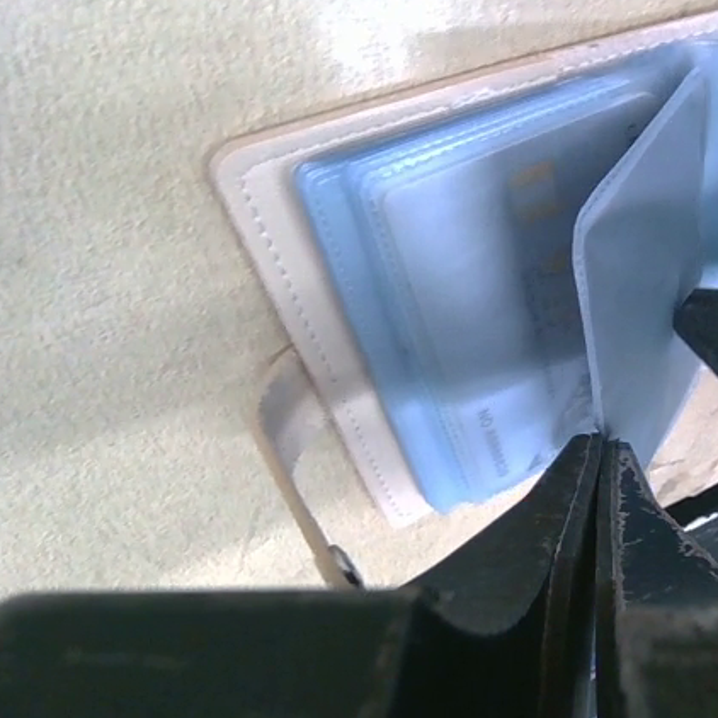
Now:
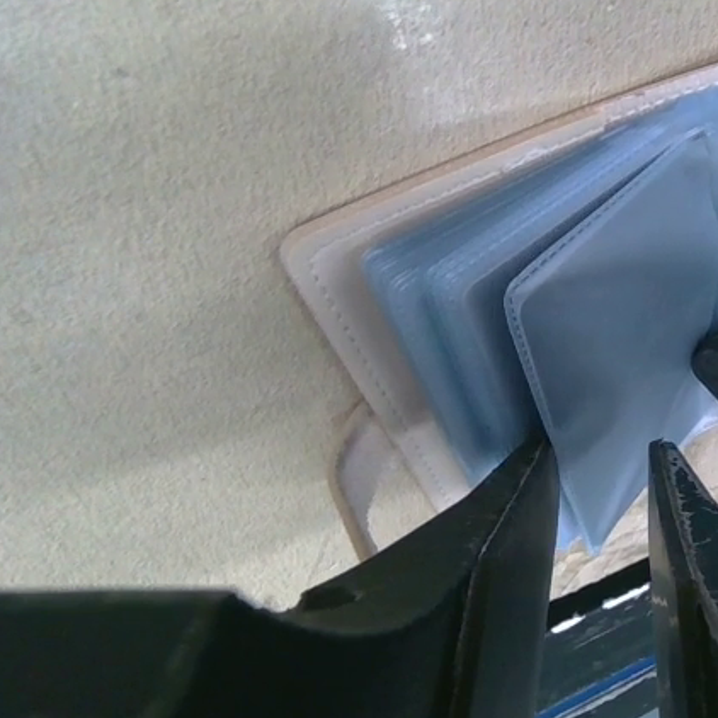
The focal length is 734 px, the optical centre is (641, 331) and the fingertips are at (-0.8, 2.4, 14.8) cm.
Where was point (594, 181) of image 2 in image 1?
[539, 119]
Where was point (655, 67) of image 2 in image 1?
[606, 18]
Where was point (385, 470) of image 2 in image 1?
[309, 428]
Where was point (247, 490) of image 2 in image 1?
[163, 457]
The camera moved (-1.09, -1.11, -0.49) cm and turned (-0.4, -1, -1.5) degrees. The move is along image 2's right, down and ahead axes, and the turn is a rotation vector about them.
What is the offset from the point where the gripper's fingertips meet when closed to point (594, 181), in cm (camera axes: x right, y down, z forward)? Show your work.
In image 1: (539, 119)
Lens distortion: small
Corrected for the turn = (539, 119) rotated by (0.4, 1, 1.5) degrees = (557, 111)
Parallax in y = 111 - 181 = -70 px
Pixels from centre = 111 - 331 = -220 px
Depth = (focal length × move down - pixels from centre × move ahead) / parallax = (734 × (-1.11) - (-220) × (-0.49)) / (-70) = (-814.74 - 107.8) / (-70) = -922.54 / (-70) = 13.2 cm
Right of the camera = (x - centre x) × depth / focal length = (594 - 641) × 13.2 / 734 = -0.8 cm
Down from the camera = (y - centre y) × depth / focal length = (181 - 331) × 13.2 / 734 = -2.7 cm
Offset = (right, down, depth) - fingertips = (-0.8, -2.7, 13.2) - (-0.8, 2.4, 14.8) = (0.0, -5.1, -1.6) cm
Between the fingers? no
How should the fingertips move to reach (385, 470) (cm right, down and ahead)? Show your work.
In image 1: (309, 428)
Lens distortion: small
Corrected for the turn = (309, 428) rotated by (0.4, 1, 1.5) degrees = (322, 414)
Parallax in x = 322 - 385 = -63 px
Pixels from centre = 322 - 641 = -319 px
Depth = (focal length × move right - pixels from centre × move ahead) / parallax = (734 × (-1.09) - (-319) × (-0.49)) / (-63) = (-800.06 - 156.31) / (-63) = -956.37 / (-63) = 15.2 cm
Right of the camera = (x - centre x) × depth / focal length = (385 - 641) × 15.2 / 734 = -5.3 cm
Down from the camera = (y - centre y) × depth / focal length = (470 - 331) × 15.2 / 734 = 2.9 cm
Offset = (right, down, depth) - fingertips = (-5.3, 2.9, 15.2) - (-0.8, 2.4, 14.8) = (-4.5, 0.5, 0.4) cm
Between the fingers? maybe
